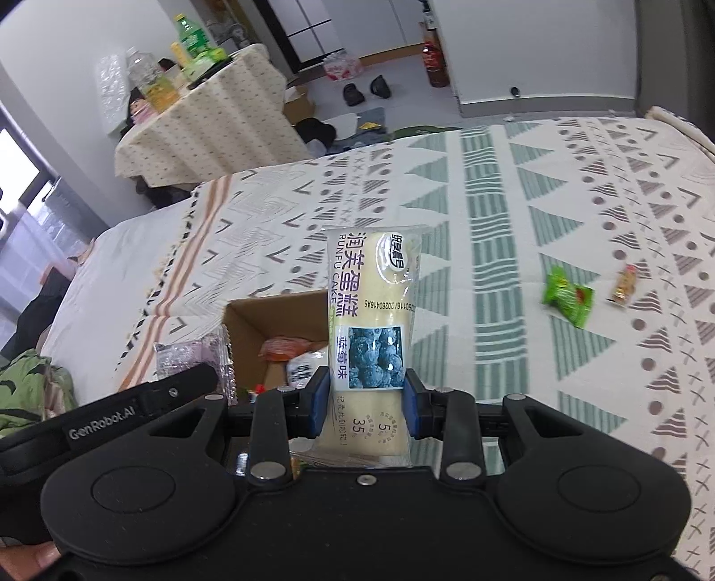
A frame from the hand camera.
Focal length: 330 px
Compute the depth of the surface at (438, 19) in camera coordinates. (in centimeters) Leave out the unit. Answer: 101.6
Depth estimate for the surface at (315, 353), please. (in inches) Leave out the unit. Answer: 13.5
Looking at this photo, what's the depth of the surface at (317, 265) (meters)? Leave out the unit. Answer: 0.484
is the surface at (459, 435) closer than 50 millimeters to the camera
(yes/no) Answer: No
